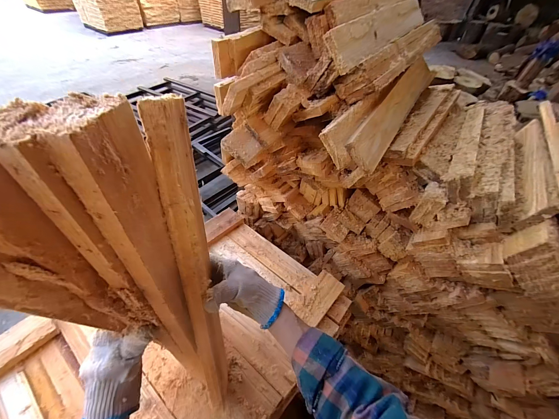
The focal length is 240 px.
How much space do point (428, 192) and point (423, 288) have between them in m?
0.272

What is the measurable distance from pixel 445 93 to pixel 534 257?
51.8 centimetres

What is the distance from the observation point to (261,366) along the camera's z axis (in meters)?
0.499

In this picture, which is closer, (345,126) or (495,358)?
(345,126)

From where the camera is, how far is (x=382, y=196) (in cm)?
57.8

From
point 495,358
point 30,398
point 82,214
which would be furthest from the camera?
point 495,358

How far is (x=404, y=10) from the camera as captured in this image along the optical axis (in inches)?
24.38

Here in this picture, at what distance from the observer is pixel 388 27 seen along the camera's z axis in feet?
1.828

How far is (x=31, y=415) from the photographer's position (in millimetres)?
427

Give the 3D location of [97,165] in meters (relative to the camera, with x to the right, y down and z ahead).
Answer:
(-0.124, -0.029, 0.163)

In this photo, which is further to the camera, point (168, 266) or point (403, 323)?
point (403, 323)

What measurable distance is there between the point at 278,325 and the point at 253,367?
193 millimetres

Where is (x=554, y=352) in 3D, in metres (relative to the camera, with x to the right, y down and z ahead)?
(0.621, 0.325, 0.543)

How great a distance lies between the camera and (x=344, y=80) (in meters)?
0.479

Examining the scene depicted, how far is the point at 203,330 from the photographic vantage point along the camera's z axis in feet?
1.091

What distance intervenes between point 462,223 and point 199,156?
264.2 cm

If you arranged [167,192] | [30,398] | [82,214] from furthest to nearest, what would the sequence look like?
1. [30,398]
2. [167,192]
3. [82,214]

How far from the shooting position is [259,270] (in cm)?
69.2

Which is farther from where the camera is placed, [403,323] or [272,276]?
[403,323]

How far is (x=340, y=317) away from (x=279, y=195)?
38.3 cm

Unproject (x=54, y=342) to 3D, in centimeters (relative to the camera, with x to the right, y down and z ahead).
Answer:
(-47.8, 28.2, 51.0)

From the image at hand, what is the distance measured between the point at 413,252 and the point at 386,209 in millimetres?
116

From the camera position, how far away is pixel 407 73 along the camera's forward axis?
59.9 centimetres
